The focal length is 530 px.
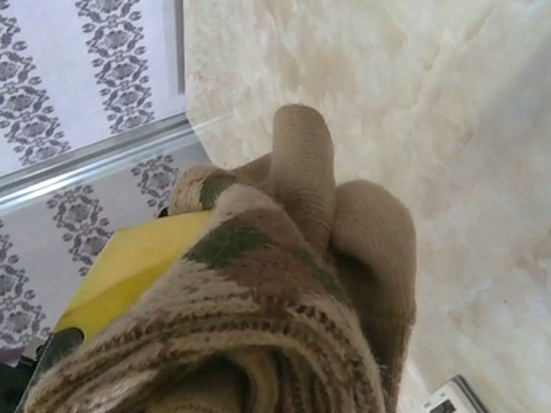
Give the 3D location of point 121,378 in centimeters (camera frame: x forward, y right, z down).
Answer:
(7.1, -2.1, 2.4)

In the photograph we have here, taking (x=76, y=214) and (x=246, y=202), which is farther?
(x=76, y=214)

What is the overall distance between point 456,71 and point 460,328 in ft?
0.603

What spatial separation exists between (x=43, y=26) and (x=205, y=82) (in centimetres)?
18.3

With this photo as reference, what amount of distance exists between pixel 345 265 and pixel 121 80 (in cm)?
69.9

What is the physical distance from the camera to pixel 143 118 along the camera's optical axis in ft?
2.770

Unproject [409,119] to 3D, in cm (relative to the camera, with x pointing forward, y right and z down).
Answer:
(32.4, 8.3, -5.3)

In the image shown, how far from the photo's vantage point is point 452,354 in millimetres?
385

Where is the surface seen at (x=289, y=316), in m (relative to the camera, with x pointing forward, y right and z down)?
(0.069, 0.002, 0.015)

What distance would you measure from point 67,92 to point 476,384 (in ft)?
2.006

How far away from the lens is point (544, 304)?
0.902ft

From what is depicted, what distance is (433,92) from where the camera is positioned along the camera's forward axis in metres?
0.294

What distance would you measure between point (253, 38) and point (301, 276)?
0.439 m

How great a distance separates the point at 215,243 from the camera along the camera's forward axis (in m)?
0.090

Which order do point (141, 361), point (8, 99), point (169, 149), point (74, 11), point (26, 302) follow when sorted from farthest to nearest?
point (169, 149), point (26, 302), point (8, 99), point (74, 11), point (141, 361)

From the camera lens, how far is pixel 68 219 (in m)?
0.815

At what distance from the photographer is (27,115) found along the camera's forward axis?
72.0cm

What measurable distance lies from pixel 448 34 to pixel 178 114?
25.83 inches

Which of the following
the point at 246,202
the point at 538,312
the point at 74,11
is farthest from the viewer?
the point at 74,11

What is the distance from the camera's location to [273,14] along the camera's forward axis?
432 millimetres

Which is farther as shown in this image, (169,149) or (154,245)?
(169,149)

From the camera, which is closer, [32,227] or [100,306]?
[100,306]

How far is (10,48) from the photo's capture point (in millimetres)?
620
